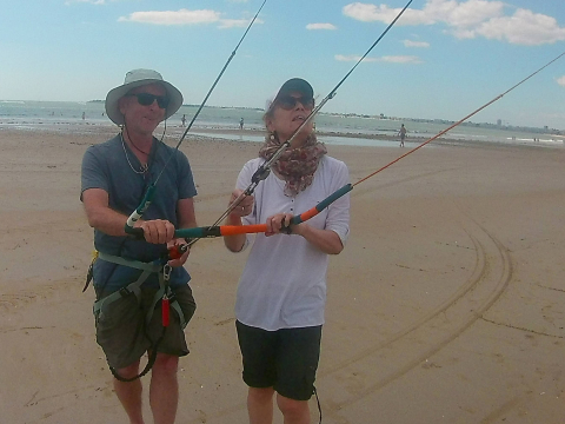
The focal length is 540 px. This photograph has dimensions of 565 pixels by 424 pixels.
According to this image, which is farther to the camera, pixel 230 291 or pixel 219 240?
pixel 219 240

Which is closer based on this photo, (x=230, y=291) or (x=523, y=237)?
(x=230, y=291)

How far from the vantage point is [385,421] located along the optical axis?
11.8 feet

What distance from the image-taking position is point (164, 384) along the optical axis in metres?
3.02

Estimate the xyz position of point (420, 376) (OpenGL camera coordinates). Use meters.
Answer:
(1.06, -1.26, -4.17)

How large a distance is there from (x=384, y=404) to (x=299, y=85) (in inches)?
93.0

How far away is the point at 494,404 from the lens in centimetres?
380

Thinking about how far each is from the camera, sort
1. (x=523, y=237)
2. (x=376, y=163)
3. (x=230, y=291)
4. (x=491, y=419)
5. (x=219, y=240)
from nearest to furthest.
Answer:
(x=491, y=419)
(x=230, y=291)
(x=219, y=240)
(x=523, y=237)
(x=376, y=163)

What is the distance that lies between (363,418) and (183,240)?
181 cm

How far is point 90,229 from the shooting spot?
8.23 m

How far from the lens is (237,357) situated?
4391mm

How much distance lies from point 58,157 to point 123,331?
15.8 meters

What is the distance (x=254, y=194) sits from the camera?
2715mm

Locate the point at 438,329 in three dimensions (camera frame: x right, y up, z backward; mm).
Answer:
(1458, -1094, -5087)

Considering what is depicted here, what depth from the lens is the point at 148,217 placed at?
2.78m

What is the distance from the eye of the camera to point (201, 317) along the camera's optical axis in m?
5.19

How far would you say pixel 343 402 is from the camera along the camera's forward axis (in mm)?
3798

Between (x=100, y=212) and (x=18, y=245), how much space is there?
536 centimetres

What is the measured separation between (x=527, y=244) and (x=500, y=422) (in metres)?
5.77

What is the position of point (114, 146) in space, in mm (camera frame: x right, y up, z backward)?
(-857, 334, -2785)

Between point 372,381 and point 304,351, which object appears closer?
point 304,351

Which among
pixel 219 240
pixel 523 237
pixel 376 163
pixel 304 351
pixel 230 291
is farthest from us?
pixel 376 163

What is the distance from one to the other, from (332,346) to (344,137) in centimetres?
3780
